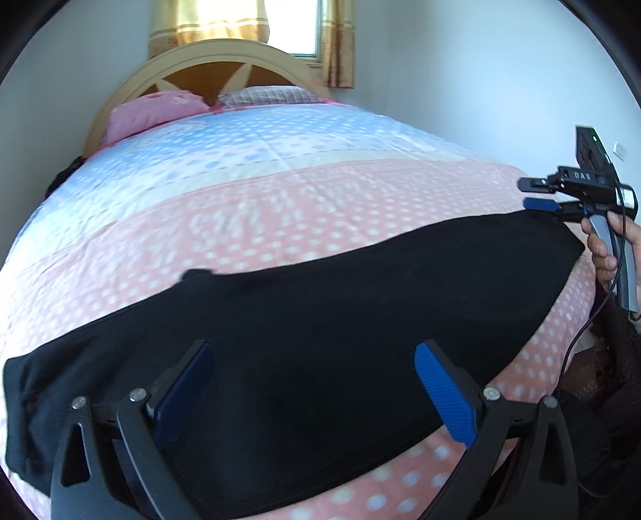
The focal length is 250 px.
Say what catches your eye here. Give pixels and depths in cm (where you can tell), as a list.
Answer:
- black pants (321,331): 15.5 cm
- wooden headboard (223,59)
- bed (280,208): 29.1 cm

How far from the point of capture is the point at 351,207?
0.959 ft

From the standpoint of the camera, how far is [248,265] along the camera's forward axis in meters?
0.221

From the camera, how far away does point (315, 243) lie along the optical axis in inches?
9.61

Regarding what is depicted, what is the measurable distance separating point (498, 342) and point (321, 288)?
15.0 centimetres

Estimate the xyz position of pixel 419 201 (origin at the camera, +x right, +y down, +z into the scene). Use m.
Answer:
(0.146, -0.100, 0.305)

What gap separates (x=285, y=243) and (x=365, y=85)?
2.227 metres

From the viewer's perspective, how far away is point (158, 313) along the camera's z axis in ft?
0.525

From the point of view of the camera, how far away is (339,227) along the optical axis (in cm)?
26.3

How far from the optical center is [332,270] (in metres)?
0.203

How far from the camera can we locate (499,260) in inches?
8.38

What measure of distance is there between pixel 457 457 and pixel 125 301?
0.951ft

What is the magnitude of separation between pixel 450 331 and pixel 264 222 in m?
0.218

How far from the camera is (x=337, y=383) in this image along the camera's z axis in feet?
0.427

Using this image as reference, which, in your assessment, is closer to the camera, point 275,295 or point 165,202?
point 275,295

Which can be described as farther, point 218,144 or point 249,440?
point 218,144

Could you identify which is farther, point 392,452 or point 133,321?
point 133,321

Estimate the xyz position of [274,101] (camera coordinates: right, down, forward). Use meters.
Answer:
(-0.233, -1.032, 1.188)
